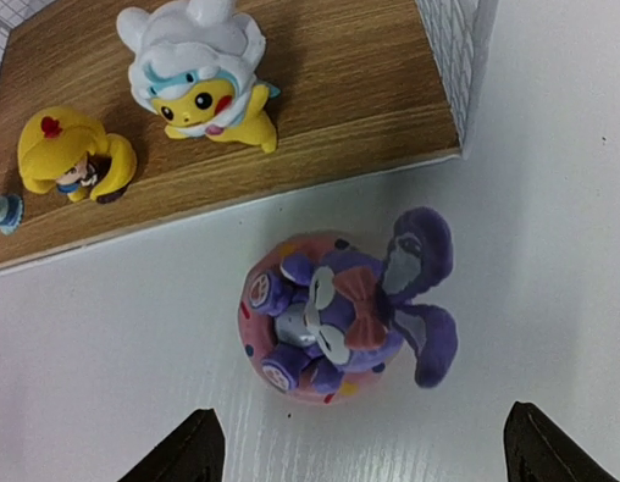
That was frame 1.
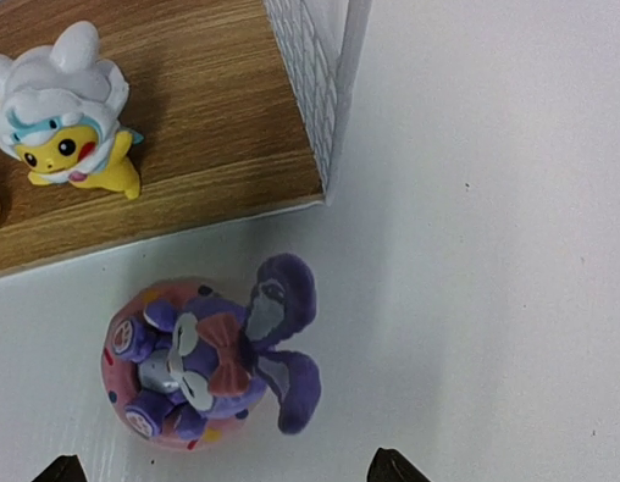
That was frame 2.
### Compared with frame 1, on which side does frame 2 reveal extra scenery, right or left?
right

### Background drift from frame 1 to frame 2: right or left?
left

